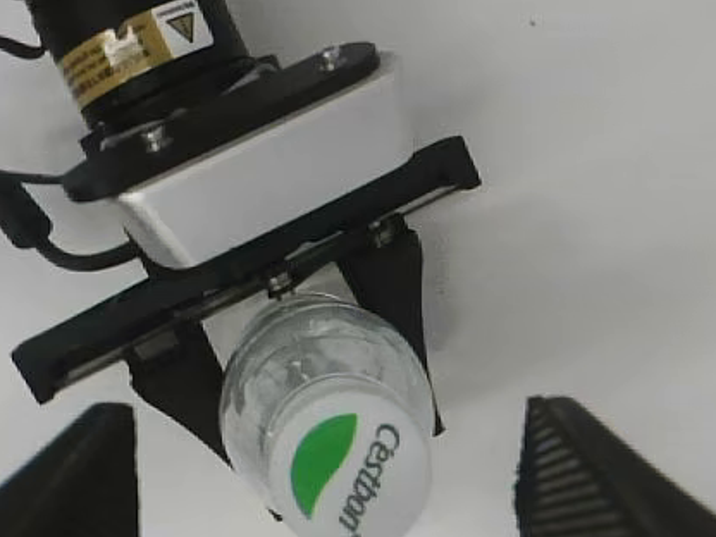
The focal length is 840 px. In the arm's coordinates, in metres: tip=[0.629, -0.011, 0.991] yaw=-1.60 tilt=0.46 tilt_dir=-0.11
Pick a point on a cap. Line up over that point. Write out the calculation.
Cap: at (353, 482)
Going straight down, the gripper lands at: (325, 430)
Gap right in the image: about 0.005 m
Gap up in the image: about -0.010 m
Image right, in the arm's axes = (cos(yaw), sin(yaw)) = (cos(-1.60), sin(-1.60)) = (-0.029, -1.000)
Image up, in the arm's axes = (-sin(yaw), cos(yaw)) = (1.000, -0.029)
Move = gap right * image right + gap up * image up = 0.005 * (-0.029, -1.000) + (-0.010) * (1.000, -0.029) = (-0.010, -0.005) m
Target = tip + move = (0.629, -0.011) + (-0.010, -0.005) = (0.619, -0.016) m
Distance to move = sqrt((-0.010)^2 + (-0.005)^2) = 0.011 m
Lined up already (within 0.02 m)? 0.011 < 0.02, so yes
